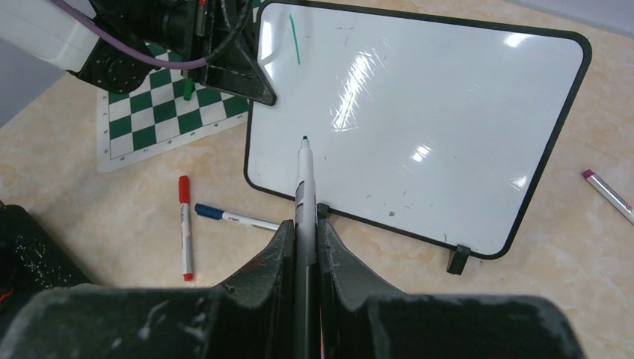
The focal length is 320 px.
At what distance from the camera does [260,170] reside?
0.393m

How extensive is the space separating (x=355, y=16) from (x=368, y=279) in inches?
11.04

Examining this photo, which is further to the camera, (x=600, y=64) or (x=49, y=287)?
(x=600, y=64)

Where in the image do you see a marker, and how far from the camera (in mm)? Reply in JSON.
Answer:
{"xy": [304, 179], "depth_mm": 159}

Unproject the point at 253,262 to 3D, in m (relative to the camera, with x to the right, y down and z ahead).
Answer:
(-0.018, 0.023, 0.091)

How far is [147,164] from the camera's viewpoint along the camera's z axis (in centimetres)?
46.8

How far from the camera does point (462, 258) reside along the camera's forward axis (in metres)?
0.331

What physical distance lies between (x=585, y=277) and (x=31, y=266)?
0.626m

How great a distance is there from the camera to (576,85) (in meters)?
0.251

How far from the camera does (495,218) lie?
0.308 meters

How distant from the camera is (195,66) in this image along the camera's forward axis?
325 mm

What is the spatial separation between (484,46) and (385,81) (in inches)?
3.43

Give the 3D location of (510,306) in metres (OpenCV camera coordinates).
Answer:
(0.021, 0.013, 0.034)

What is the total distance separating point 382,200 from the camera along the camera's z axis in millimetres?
357

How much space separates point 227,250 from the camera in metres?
0.398

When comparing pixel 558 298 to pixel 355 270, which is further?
pixel 558 298

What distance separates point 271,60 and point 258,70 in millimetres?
18

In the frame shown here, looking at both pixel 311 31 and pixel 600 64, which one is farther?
pixel 600 64
